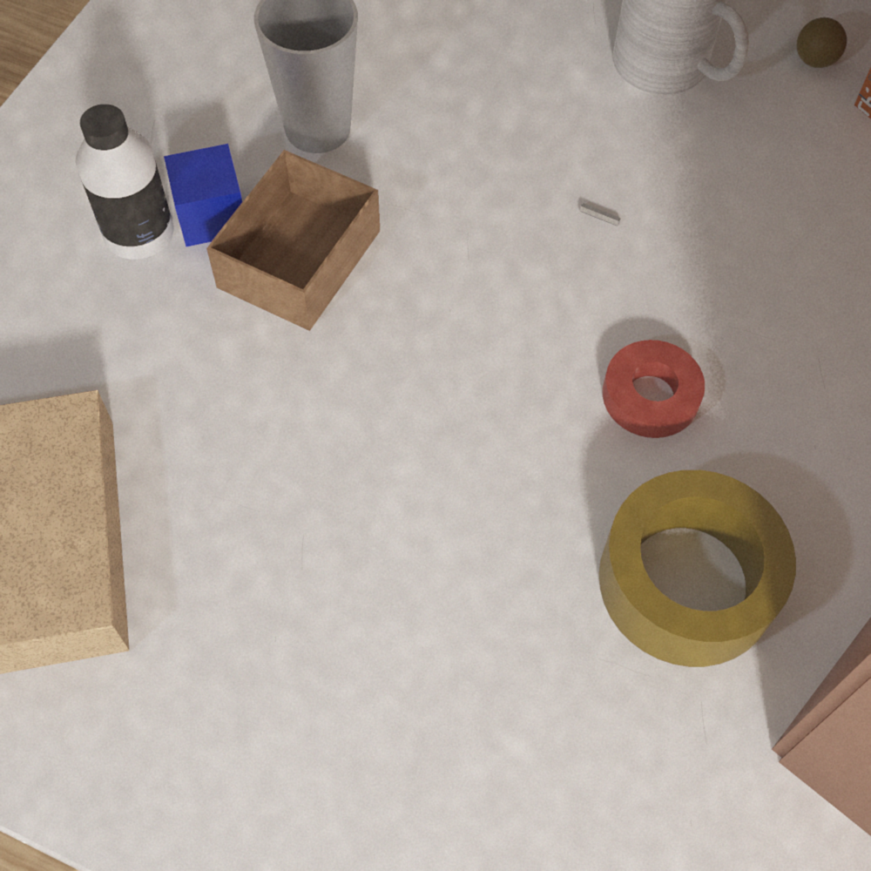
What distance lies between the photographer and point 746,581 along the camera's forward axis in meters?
0.771

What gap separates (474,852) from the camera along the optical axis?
2.266 feet

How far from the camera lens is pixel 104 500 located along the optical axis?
2.447 ft

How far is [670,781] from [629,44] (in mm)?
575

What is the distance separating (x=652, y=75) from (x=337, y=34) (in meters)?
0.258

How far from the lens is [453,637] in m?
0.753

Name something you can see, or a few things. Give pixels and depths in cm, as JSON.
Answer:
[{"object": "cup", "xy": [310, 75], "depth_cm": 85.9}]

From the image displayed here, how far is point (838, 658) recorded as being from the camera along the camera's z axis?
2.458ft

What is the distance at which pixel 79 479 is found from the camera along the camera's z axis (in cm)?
75.2

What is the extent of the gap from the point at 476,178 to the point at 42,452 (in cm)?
39.4

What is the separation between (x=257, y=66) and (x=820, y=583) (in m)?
0.606

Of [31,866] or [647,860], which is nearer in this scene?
[647,860]

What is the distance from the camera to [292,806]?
0.702m

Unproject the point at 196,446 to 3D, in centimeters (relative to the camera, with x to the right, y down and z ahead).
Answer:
(-16.4, 0.7, 81.7)

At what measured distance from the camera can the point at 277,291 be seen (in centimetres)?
83.8

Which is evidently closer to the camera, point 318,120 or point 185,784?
point 185,784

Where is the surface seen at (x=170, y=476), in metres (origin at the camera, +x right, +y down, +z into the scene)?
(-0.180, 0.027, 0.806)

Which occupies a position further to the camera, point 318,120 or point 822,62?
point 822,62
